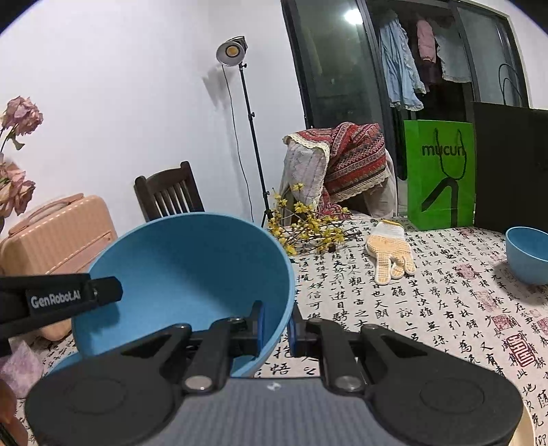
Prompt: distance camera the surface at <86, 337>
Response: Roughly 12.0 cm

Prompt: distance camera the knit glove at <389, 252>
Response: Roughly 47.6 cm

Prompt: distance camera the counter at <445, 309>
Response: Roughly 32.0 cm

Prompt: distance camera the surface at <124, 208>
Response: Roughly 81.4 cm

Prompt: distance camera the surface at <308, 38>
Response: Roughly 153.9 cm

